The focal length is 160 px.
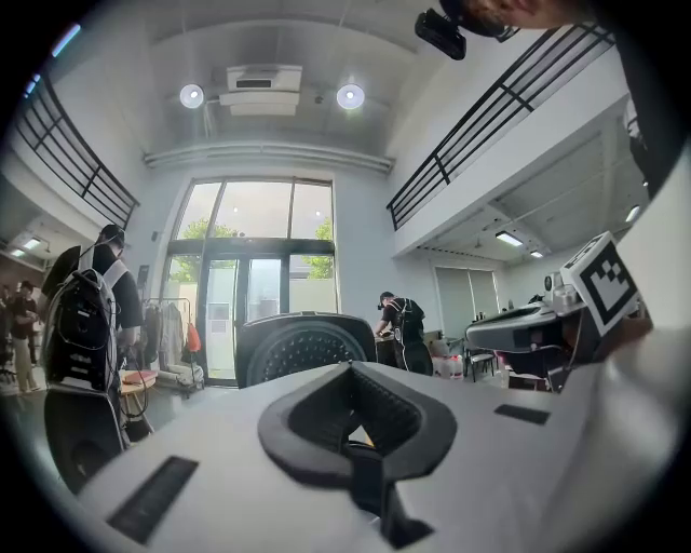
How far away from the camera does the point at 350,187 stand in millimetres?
3491

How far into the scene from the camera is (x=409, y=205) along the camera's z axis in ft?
9.88

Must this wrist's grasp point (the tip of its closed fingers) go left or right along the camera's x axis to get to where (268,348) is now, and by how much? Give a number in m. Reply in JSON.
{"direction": "left", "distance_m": 0.151}

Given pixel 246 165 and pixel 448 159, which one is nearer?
pixel 448 159

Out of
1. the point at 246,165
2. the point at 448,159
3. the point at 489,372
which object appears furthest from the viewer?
the point at 246,165

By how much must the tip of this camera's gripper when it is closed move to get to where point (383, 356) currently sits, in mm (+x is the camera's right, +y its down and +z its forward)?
(445, 954, 1893)

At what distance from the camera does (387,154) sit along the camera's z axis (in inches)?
129.39

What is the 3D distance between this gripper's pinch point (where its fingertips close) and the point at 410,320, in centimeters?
187.7

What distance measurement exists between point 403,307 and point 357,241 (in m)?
1.76

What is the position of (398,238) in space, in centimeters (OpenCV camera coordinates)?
(96.6, -81.8, 304.8)

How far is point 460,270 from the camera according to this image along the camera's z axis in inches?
156.16

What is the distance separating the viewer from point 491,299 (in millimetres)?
4220

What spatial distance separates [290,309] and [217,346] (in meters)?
1.48

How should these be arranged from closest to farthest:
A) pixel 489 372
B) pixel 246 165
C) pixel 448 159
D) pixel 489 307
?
pixel 448 159 < pixel 489 372 < pixel 246 165 < pixel 489 307

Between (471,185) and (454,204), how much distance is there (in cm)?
33.6

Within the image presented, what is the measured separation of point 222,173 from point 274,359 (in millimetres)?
4597

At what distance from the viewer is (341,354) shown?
305 mm

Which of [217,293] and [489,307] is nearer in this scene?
[217,293]

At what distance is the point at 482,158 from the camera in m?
1.27

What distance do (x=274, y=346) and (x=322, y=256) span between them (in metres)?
3.05

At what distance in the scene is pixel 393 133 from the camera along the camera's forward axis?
2872 millimetres

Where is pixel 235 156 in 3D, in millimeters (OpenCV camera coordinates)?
(-2490, -2735, 2646)

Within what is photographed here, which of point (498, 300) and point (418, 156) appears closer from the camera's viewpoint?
point (418, 156)

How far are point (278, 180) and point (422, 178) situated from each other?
3103 millimetres

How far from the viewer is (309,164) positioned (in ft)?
10.62

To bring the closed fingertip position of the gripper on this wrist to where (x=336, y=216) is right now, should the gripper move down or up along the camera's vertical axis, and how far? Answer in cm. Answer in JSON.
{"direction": "up", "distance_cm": 136.0}

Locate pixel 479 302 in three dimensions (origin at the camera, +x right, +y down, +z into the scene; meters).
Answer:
(3.796, 0.662, 3.991)
